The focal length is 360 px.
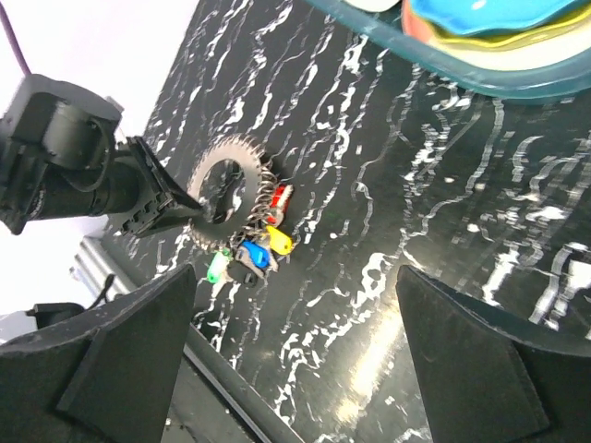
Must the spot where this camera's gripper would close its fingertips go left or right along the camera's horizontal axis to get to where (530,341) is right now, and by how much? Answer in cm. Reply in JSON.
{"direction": "right", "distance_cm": 4.9}

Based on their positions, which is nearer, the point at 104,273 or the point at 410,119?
the point at 410,119

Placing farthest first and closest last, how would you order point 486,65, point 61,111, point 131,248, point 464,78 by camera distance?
point 131,248, point 486,65, point 61,111, point 464,78

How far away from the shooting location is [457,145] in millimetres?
324

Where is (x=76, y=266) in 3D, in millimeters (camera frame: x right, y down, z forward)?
(-451, 83, 725)

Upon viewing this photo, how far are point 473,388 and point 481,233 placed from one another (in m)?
0.241

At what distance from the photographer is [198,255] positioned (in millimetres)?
507

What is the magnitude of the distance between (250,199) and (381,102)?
18.2 cm

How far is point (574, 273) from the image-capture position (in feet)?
0.839

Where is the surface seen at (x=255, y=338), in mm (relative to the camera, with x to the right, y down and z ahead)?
(-51, 130, 417)

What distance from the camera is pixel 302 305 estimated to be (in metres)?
0.387

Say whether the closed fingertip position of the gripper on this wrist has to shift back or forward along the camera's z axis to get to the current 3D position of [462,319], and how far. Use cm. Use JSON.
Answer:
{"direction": "back", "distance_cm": 5.8}

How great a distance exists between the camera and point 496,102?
1.024 ft

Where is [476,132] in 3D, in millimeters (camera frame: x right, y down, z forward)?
(156, -82, 316)

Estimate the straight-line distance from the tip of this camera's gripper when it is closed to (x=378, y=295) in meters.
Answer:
0.210

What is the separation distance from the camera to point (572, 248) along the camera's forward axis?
259 millimetres

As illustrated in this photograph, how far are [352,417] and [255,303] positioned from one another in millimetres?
163

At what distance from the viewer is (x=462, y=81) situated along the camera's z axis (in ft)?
0.813

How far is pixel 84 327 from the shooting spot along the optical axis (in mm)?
83

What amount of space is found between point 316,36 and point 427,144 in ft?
0.732

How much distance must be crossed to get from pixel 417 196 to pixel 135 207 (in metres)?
0.296

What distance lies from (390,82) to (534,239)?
209 millimetres

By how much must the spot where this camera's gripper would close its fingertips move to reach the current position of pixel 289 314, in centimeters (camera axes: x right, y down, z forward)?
(-0.9, 7.7, 24.5)

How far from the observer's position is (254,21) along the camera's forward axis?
21.18 inches

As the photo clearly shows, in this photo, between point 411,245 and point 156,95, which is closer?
point 411,245

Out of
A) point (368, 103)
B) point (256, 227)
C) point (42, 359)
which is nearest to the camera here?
point (42, 359)

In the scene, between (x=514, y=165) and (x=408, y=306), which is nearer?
(x=408, y=306)
